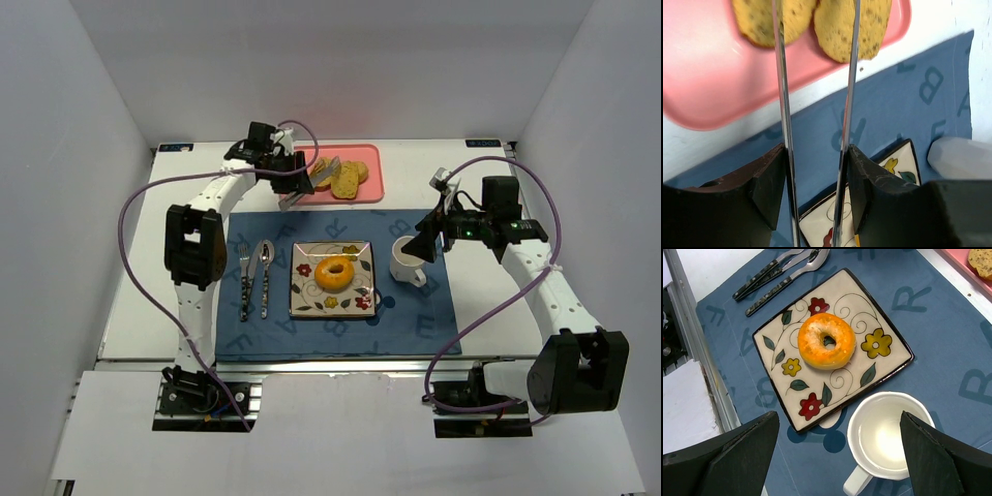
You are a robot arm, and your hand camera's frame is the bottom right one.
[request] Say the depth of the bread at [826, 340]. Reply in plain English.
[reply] The z-distance from the camera to the bread at [826, 340] is 0.365 meters.
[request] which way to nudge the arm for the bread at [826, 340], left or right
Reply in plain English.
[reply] To grasp the bread at [826, 340], the jaws have to slide left.
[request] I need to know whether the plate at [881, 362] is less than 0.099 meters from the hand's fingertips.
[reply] No.
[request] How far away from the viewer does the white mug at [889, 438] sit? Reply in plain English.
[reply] Measured from the camera, the white mug at [889, 438] is 0.249 meters away.
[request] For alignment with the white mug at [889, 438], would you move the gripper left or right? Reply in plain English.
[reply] With the gripper as reference, the white mug at [889, 438] sits to the right.
